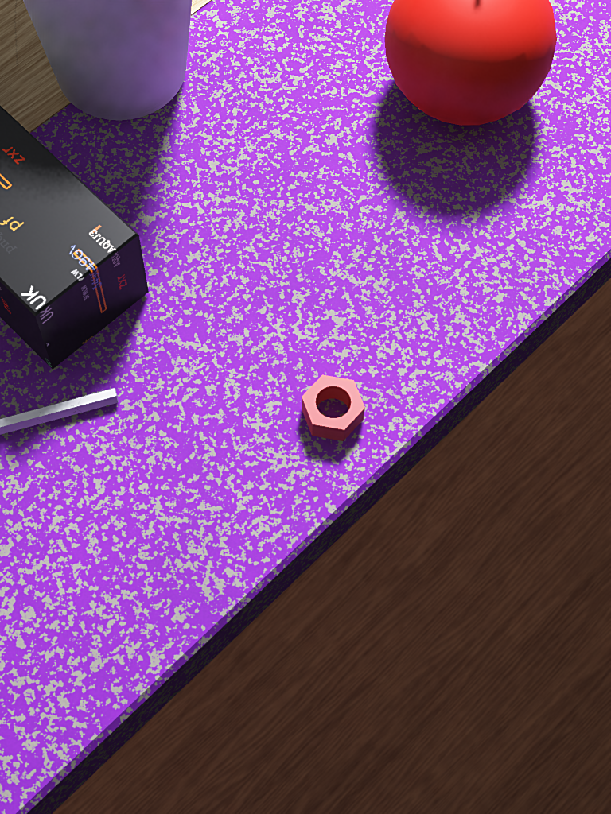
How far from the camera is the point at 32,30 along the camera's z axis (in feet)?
1.892

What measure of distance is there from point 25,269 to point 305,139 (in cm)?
13.3

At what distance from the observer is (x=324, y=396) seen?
0.508 metres

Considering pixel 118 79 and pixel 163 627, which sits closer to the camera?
pixel 163 627

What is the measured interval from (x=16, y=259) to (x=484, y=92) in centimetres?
17.8

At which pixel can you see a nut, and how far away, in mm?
(334, 391), 506 mm

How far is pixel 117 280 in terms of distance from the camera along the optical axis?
19.77 inches

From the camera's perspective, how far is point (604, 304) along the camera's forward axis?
4.238 ft

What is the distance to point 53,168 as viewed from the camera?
0.500 meters

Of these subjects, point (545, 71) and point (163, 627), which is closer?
point (163, 627)

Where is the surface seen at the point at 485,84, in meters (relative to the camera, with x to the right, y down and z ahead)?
(0.065, -0.116, 0.520)

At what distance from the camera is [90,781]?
1110 mm

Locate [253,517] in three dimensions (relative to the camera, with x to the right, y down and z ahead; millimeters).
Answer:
(-18, 38, 492)

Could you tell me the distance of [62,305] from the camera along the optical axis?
0.486 metres

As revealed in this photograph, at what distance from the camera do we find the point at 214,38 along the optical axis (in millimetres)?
577

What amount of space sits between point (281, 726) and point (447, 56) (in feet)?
2.370

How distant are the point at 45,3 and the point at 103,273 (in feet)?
0.309

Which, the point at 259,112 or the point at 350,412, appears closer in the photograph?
the point at 350,412
